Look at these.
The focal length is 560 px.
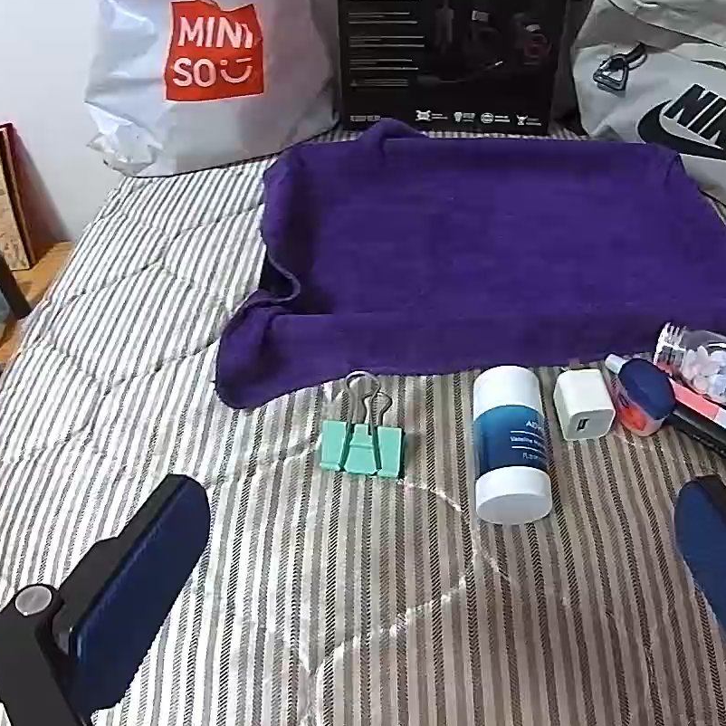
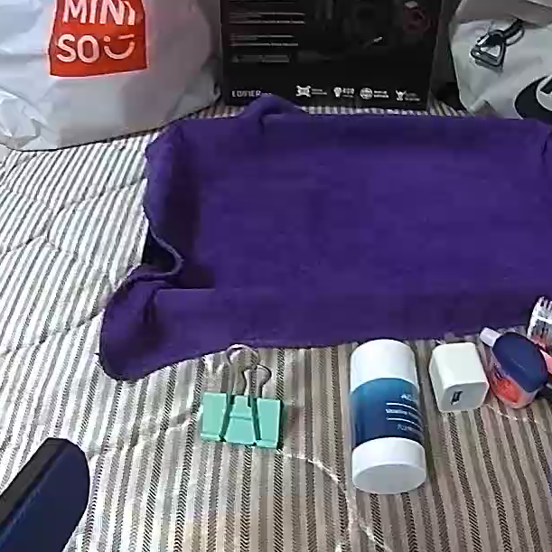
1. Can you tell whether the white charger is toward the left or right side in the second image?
Right
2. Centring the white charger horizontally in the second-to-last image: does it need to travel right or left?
Left
